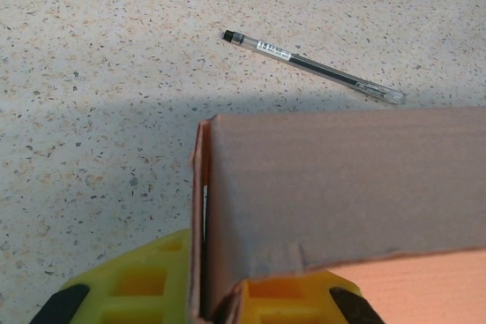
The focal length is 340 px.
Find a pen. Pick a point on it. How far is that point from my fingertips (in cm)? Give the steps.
Where the fingertips would meet: at (208, 249), depth ≈ 9.3 cm
Pen: at (259, 46), depth ≈ 25.8 cm
Ahead = object depth − fingertip depth = 25.8 − 9.3 = 16.5 cm
Right of the fingertips ≈ 4.1 cm
Down from the fingertips ≈ -9.2 cm
Straight-line distance = √(ahead² + right² + down²) = √(16.5² + 4.1² + (-9.2)²) = 19.3 cm
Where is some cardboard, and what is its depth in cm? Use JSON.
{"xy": [369, 196], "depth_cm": 6.3}
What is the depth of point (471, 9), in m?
0.361
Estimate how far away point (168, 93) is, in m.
0.227
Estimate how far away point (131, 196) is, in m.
0.184
